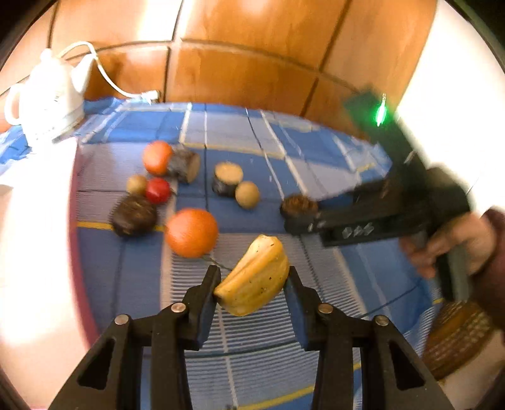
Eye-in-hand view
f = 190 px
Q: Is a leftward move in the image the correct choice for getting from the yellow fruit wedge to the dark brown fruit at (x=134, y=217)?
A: yes
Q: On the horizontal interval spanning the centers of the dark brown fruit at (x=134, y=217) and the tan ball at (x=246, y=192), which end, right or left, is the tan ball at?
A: right
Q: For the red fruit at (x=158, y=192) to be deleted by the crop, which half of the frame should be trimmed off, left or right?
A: left
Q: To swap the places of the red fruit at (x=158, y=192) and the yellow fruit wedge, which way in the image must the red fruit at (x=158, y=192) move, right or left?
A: right
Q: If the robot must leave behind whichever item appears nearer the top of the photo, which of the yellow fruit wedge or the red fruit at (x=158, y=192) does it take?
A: the yellow fruit wedge
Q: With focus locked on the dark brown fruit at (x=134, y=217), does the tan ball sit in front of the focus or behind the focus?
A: behind the focus
